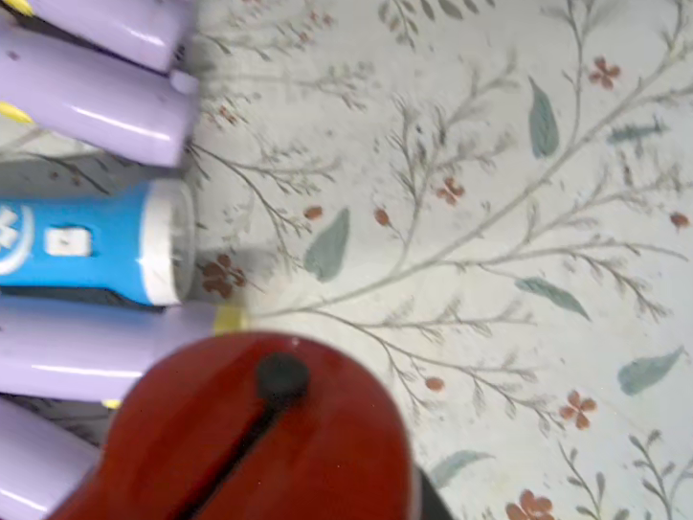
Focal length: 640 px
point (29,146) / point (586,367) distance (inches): 10.6
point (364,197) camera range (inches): 11.8
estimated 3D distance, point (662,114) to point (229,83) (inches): 7.9
